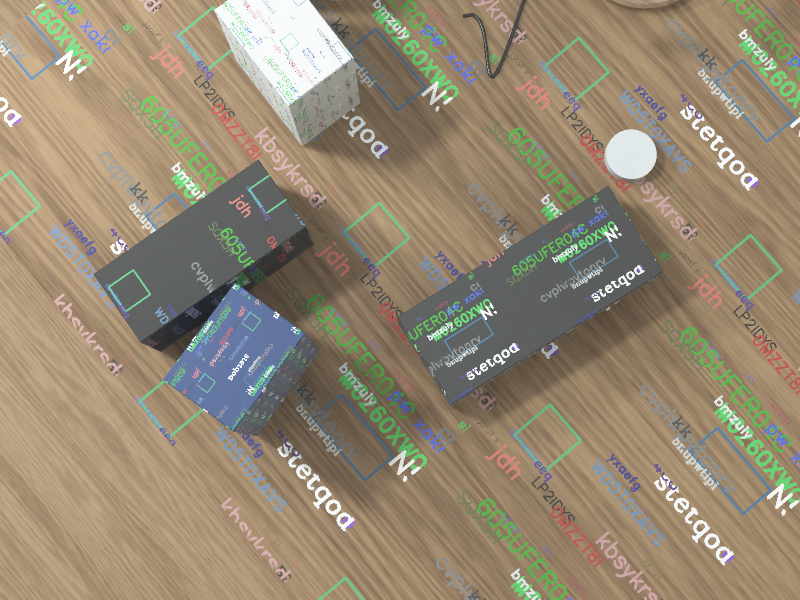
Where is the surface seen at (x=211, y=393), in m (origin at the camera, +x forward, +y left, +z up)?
(1.125, 0.137, -0.068)

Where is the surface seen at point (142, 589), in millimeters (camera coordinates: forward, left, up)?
(1904, 316, -356)

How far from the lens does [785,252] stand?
51.51 inches

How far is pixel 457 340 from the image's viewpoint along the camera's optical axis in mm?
1249

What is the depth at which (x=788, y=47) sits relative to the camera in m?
1.327

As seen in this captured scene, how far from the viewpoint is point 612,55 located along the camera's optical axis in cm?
132.7

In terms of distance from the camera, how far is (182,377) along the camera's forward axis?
1.126 meters

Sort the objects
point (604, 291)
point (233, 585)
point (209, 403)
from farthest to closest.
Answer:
point (233, 585), point (604, 291), point (209, 403)

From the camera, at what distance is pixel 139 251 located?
47.68 inches

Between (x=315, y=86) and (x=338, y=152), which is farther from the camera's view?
(x=338, y=152)

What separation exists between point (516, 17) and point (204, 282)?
361 millimetres

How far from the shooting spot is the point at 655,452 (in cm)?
129.1

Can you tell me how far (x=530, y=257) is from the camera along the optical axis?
1.256 m

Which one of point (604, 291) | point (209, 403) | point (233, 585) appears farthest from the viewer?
point (233, 585)

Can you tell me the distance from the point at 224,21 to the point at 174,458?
85.9 cm

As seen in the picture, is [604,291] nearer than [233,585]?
Yes

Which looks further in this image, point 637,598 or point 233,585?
point 233,585

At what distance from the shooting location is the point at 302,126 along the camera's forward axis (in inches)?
49.52

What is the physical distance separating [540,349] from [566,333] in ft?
0.096

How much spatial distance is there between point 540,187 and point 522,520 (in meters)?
0.281

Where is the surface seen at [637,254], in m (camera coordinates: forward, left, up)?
(1.255, -0.192, 0.037)

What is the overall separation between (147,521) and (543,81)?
864 millimetres

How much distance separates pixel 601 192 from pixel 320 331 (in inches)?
10.27
